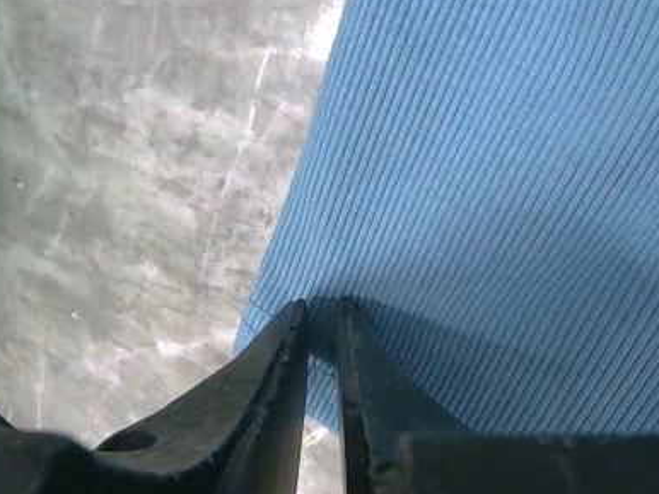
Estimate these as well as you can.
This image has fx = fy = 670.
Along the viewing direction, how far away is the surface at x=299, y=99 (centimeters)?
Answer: The surface at x=299, y=99 sits about 13.9 cm away.
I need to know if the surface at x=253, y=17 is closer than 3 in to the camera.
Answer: no
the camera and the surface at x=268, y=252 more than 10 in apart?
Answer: no
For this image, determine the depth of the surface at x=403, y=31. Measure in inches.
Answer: Roughly 4.7 in from the viewpoint.
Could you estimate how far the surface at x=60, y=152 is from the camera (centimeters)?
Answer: 19.0 cm.
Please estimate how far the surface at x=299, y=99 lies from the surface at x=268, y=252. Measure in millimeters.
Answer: About 38 mm apart.
